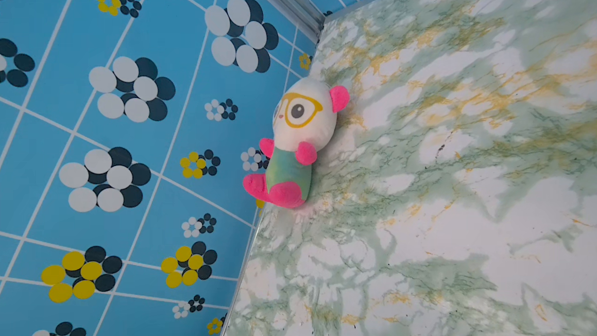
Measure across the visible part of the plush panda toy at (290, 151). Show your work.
True size ≈ 18.5 cm
Edge pixels: (269, 202), (321, 81)
Apparent size = √((321 − 269)² + (202 − 81)²) = 132 px
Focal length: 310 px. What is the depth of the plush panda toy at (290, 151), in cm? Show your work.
Distance from the camera = focal length × true size ÷ apparent size = 310 × 18.5 ÷ 132 = 43.4 cm
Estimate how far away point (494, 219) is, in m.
0.292
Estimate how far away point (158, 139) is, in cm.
53.4
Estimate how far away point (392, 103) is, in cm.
42.9
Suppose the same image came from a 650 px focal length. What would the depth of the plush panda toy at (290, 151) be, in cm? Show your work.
Distance from the camera = focal length × true size ÷ apparent size = 650 × 18.5 ÷ 132 = 91.1 cm
